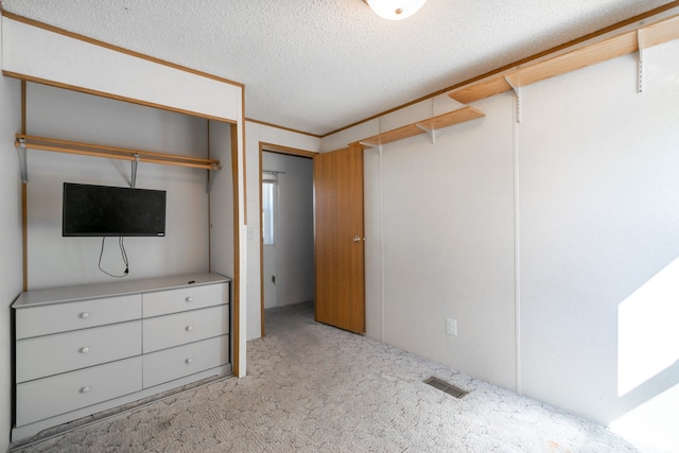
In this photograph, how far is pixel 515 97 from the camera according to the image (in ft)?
7.34

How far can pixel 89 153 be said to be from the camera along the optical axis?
2.18 meters

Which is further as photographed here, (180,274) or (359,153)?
(359,153)

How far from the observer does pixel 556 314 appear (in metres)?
2.06

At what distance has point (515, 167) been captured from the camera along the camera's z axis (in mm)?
2244

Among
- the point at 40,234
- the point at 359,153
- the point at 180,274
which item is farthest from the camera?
the point at 359,153

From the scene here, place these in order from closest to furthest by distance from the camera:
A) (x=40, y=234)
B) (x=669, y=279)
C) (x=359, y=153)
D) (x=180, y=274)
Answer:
(x=669, y=279), (x=40, y=234), (x=180, y=274), (x=359, y=153)

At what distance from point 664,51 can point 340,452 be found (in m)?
2.82

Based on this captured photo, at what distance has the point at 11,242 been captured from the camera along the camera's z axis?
183 centimetres

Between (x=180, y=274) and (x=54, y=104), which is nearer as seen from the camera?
(x=54, y=104)

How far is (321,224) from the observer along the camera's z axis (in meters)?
3.88

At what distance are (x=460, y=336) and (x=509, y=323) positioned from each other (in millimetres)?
435

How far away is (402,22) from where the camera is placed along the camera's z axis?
70.2 inches

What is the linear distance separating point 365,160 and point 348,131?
1.66 feet

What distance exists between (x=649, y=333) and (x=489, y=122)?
166 centimetres

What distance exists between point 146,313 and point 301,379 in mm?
1280

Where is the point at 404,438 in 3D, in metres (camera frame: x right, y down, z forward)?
(0.38, 1.24, 1.79)

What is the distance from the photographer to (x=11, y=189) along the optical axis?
1.86 metres

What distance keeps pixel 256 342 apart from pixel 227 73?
8.62 feet

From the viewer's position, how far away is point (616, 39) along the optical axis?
5.36 feet

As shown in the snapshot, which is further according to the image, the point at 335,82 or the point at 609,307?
the point at 335,82

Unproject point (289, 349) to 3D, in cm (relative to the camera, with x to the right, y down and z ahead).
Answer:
(-51, 125, 310)

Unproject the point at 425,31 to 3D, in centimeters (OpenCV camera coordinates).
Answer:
(53, -119, 186)
